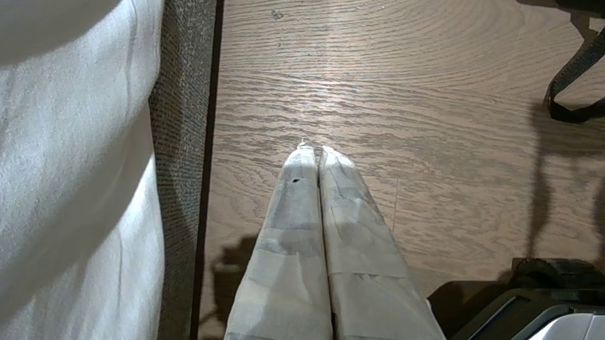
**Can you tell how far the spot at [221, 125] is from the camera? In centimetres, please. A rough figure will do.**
61

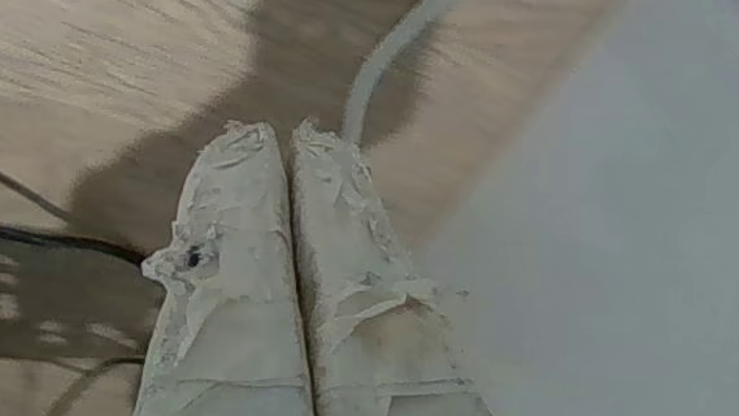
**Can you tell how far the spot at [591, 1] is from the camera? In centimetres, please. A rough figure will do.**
60

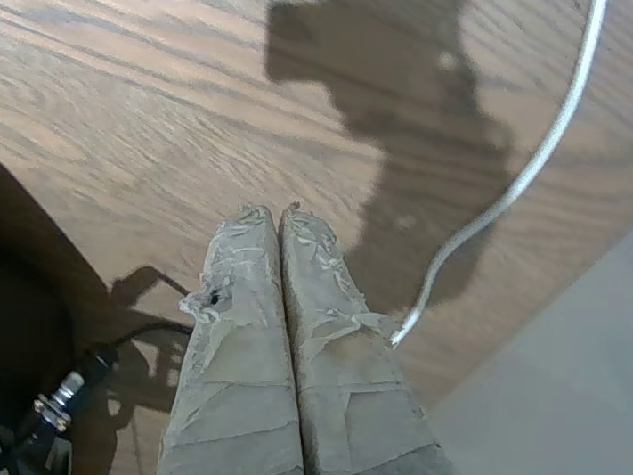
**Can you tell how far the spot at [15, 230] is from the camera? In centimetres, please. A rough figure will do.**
54

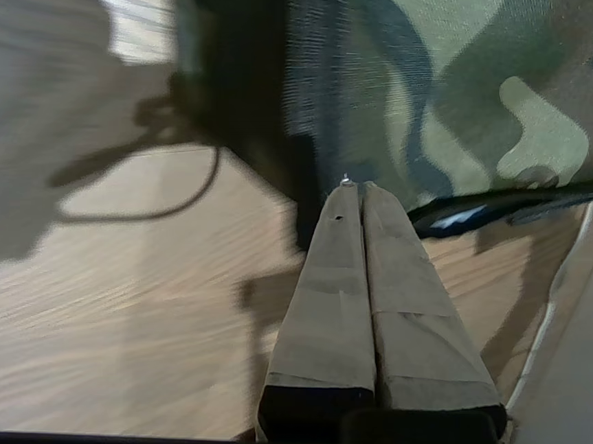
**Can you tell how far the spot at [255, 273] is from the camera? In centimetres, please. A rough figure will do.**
43

